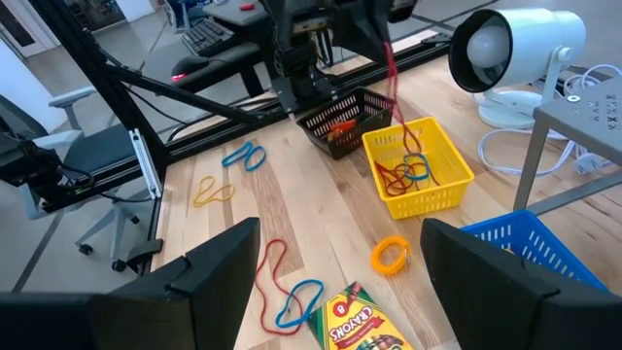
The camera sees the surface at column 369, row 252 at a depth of 16.0 inches.
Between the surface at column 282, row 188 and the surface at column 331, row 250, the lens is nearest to the surface at column 331, row 250.
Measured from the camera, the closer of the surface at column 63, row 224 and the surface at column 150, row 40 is the surface at column 63, row 224.
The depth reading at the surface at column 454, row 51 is 19.1 inches.
